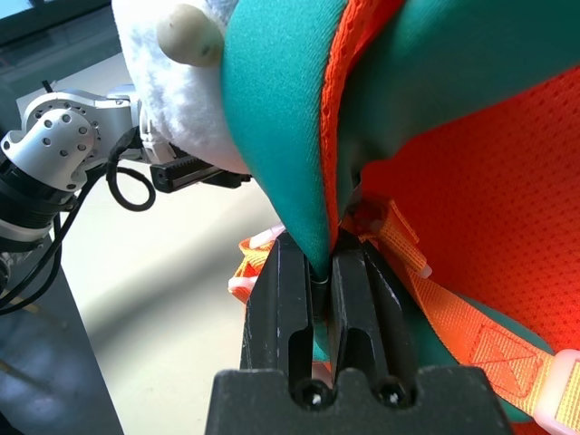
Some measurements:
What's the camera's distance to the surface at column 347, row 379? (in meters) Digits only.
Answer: 0.061
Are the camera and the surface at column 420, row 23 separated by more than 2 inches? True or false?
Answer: True
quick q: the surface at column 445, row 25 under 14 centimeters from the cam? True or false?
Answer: True
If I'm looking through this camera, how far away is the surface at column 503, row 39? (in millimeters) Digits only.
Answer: 67
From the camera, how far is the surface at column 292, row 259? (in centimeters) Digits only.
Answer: 9.7
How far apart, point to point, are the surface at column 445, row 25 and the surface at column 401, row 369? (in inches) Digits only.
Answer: 2.7
